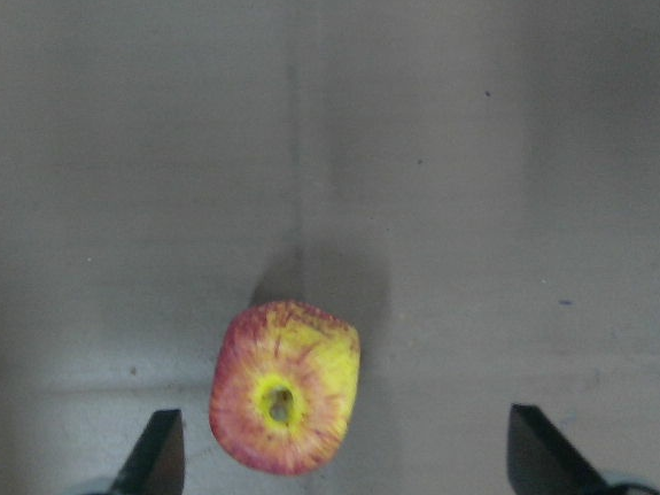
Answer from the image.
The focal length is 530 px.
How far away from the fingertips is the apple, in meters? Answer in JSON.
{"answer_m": 0.053}
